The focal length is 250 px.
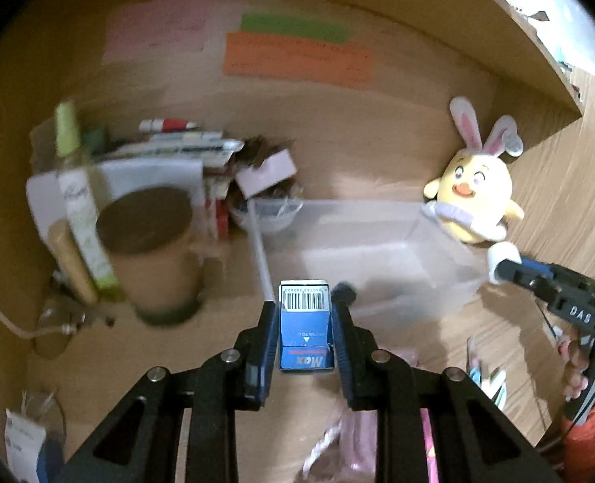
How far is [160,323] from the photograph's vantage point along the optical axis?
0.693 ft

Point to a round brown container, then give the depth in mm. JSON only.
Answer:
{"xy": [153, 252], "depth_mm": 157}

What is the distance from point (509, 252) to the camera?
0.170 metres

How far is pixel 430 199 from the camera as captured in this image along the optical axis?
1.537ft

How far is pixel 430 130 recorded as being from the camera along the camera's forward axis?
1.249 feet

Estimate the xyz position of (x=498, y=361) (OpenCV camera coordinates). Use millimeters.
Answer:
(258, 154, 212)

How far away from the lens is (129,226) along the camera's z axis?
6.31 inches

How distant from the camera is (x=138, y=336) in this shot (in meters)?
0.202

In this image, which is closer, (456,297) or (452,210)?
(456,297)

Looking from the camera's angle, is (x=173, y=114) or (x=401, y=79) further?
(x=401, y=79)

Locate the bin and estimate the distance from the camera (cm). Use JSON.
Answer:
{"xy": [435, 244], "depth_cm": 31.5}

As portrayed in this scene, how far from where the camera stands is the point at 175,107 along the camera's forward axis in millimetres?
267

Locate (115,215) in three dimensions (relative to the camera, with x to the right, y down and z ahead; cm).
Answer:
(-15.4, -2.3, 16.7)

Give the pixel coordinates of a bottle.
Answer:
[70, 134]

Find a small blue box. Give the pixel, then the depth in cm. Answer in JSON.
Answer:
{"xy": [305, 329], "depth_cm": 10.7}

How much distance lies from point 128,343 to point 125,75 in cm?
32.6

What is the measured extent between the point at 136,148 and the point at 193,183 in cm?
8.3

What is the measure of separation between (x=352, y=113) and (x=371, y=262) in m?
0.227

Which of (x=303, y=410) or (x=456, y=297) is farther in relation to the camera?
(x=456, y=297)

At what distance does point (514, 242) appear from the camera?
1.171 ft

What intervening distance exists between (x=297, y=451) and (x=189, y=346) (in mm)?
138
